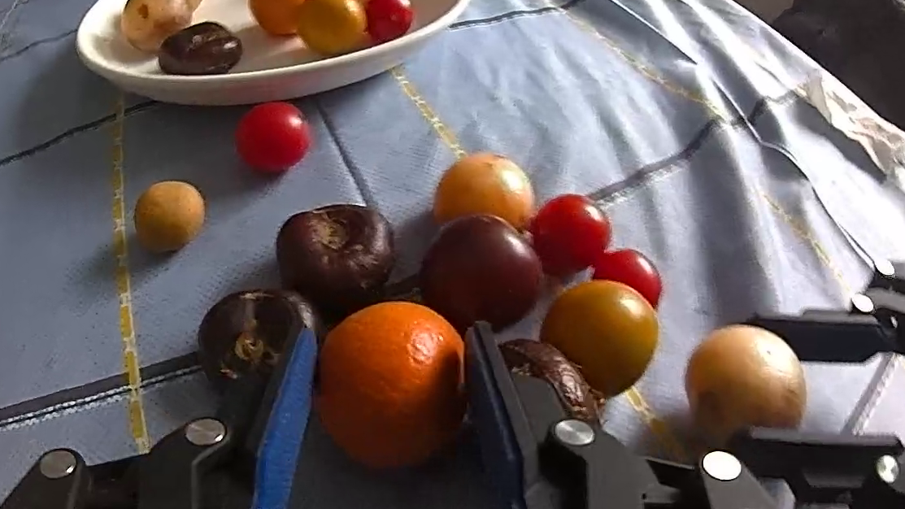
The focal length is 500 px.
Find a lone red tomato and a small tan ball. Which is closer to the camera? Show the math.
Lone red tomato: at (271, 135), depth ≈ 20.4 cm
Small tan ball: at (168, 216), depth ≈ 17.8 cm
Comparison: 17.8 < 20.4
Answer: small tan ball
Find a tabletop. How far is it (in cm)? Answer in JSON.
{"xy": [602, 86], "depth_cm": 27.5}
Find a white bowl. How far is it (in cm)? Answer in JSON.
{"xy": [439, 23], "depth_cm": 24.3}
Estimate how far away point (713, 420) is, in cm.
11.2
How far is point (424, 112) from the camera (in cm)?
25.2
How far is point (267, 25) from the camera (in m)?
0.28
